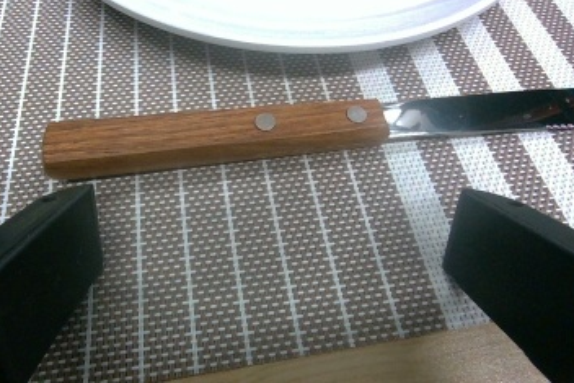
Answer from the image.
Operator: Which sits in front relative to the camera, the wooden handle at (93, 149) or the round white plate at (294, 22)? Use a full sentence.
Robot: Of the two, the wooden handle at (93, 149) and the round white plate at (294, 22), the one nearest the camera is the wooden handle.
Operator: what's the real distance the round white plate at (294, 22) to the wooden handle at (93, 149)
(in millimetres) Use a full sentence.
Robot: The estimated distance from the wooden handle at (93, 149) to the round white plate at (294, 22) is 78 millimetres.
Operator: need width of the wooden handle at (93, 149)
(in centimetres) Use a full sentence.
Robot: Side to side, the width of the wooden handle at (93, 149) is about 1.4 centimetres.
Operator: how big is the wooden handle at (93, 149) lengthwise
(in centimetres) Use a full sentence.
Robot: End to end, the wooden handle at (93, 149) spans about 9.6 centimetres.
